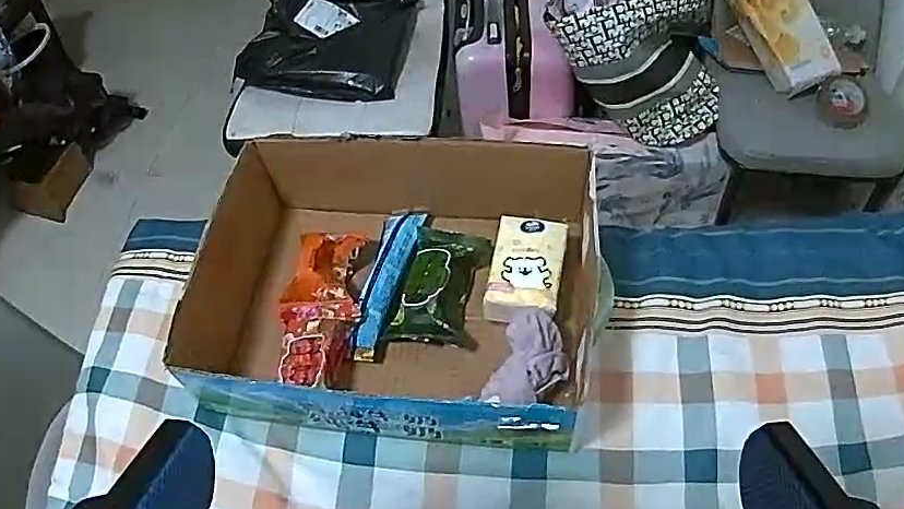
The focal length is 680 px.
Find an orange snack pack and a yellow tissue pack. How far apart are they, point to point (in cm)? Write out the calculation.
Orange snack pack: pixel (320, 265), depth: about 60.5 cm
Yellow tissue pack: pixel (532, 265), depth: about 57.8 cm
Difference across the image: about 19.0 cm
Depth difference = 60.5 - 57.8 = 2.7 cm
Total distance = sqrt(difference across the image^2 + depth difference^2) = sqrt(19.0^2 + 2.7^2) = 19.2 cm
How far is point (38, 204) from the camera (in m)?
1.676
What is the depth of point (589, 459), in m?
0.520
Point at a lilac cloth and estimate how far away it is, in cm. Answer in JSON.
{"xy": [535, 354], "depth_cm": 52.8}
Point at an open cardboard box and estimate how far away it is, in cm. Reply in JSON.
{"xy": [229, 250], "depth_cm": 59.0}
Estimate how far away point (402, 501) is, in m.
0.511
